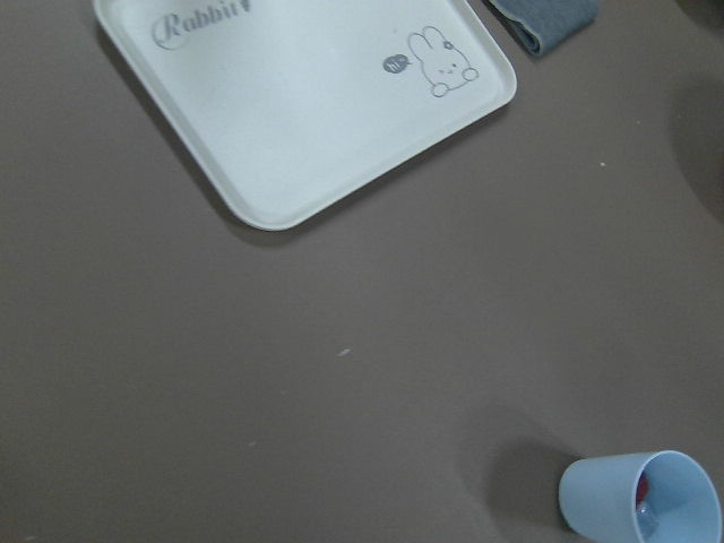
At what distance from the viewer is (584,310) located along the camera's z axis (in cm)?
46.2

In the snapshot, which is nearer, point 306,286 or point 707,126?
point 306,286

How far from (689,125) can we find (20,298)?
65.6cm

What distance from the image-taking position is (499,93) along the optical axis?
0.49 metres

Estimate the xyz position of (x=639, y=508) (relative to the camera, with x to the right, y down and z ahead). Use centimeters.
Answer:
(21.5, 18.1, 40.6)

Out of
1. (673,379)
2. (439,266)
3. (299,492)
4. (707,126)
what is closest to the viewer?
(299,492)

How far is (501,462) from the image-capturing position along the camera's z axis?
0.40 metres

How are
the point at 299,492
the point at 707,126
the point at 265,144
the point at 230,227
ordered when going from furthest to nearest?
the point at 707,126, the point at 265,144, the point at 230,227, the point at 299,492

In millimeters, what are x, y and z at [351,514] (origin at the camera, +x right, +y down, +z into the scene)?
(-7, 159, 349)

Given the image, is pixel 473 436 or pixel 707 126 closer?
pixel 473 436

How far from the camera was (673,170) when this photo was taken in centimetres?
55.5

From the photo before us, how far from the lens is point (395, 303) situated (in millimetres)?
401

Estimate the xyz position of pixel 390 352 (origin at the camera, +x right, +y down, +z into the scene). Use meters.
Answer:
(0.021, 0.058, 0.389)

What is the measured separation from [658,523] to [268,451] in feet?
0.99

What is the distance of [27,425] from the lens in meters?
0.30

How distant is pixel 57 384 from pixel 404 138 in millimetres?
310

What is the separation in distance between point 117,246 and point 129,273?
0.02m

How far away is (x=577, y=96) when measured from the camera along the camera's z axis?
533 mm

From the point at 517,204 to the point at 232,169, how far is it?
24.8 cm

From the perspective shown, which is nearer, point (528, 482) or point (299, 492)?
point (299, 492)

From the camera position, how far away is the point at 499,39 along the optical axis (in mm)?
517

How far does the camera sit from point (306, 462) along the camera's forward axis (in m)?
0.35

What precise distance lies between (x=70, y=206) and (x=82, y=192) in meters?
0.01
